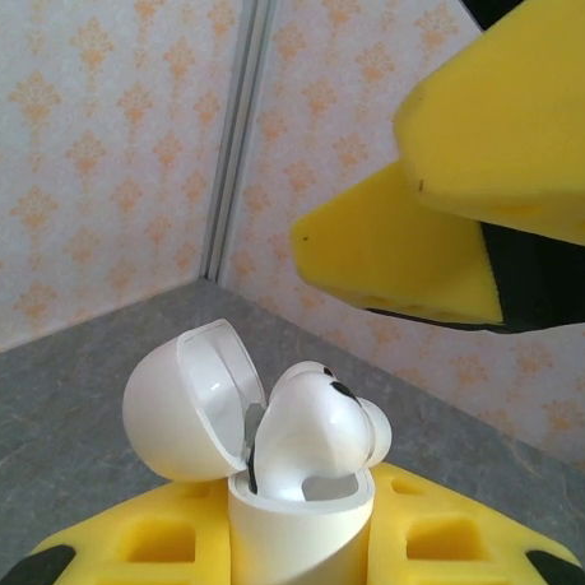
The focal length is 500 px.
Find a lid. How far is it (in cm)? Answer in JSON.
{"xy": [189, 402], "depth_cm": 7.4}
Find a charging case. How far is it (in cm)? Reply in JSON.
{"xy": [300, 535], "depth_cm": 6.7}
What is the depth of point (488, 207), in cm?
6.4
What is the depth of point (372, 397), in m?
0.693
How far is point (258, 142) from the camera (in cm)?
82.4
